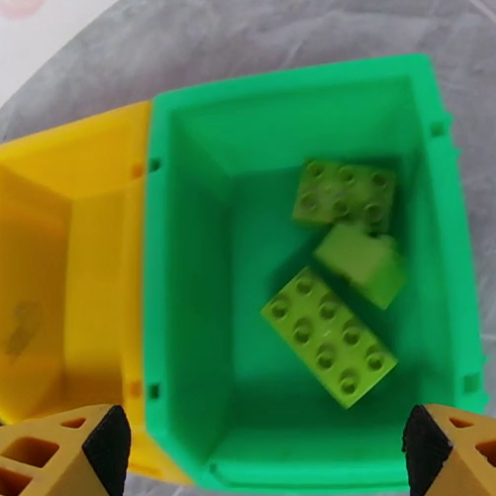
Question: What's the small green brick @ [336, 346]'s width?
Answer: 31 millimeters

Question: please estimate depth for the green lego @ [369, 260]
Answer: 179 millimeters

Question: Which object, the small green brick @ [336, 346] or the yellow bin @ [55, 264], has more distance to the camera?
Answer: the yellow bin

